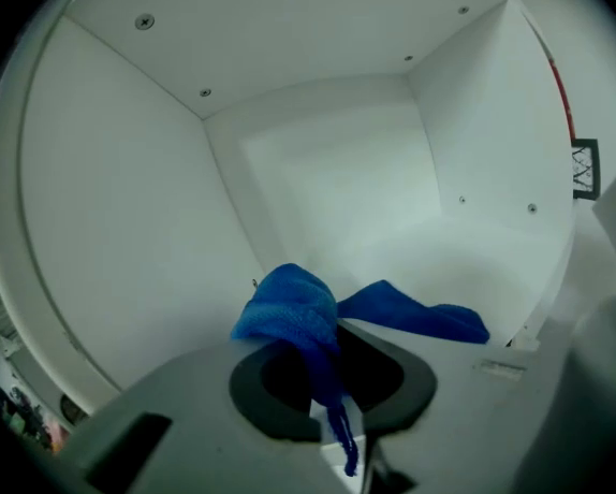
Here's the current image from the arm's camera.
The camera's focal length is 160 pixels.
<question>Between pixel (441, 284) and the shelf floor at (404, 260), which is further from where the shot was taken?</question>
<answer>the shelf floor at (404, 260)</answer>
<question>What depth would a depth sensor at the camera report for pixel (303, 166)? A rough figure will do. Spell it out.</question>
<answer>ten inches</answer>
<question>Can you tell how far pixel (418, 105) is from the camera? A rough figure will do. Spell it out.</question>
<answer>eight inches</answer>
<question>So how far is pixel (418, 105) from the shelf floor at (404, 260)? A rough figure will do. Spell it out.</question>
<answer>twelve inches</answer>
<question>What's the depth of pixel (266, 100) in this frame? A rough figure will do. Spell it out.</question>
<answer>eight inches</answer>
